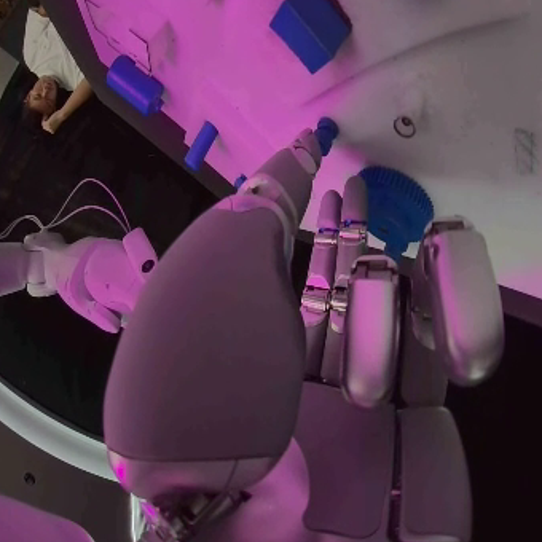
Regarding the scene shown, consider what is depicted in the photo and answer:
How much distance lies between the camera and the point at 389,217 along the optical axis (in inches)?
4.69

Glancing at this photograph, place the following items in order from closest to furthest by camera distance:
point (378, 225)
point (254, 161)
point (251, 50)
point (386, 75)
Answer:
point (386, 75) → point (251, 50) → point (378, 225) → point (254, 161)

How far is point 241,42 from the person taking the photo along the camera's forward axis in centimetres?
9.0

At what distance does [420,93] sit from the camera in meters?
0.06

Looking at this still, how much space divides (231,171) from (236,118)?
0.10 meters

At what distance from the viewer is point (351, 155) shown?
4.86 inches

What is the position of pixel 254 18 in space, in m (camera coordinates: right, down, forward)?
(-0.009, -0.093, 0.073)

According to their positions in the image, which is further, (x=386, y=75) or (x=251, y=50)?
(x=251, y=50)

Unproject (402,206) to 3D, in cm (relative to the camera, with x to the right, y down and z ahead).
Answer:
(7.9, -3.0, 11.4)

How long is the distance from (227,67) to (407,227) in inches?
5.69

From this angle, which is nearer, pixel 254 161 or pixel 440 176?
pixel 440 176

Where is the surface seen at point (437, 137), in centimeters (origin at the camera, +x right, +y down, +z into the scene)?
(7.4, -4.7, 7.2)

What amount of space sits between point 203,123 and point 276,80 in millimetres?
104

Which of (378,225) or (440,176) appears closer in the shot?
(440,176)

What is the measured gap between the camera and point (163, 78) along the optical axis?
17.3 centimetres

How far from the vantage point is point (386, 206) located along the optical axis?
11.9 centimetres

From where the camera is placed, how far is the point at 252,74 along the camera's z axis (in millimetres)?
110

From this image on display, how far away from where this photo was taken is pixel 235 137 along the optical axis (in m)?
0.18

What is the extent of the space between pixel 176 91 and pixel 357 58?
19.9 cm

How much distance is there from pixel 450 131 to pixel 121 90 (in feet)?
0.91

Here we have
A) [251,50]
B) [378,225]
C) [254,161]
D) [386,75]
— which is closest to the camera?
[386,75]

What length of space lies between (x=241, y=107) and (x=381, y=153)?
107mm

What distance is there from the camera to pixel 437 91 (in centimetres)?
5.5
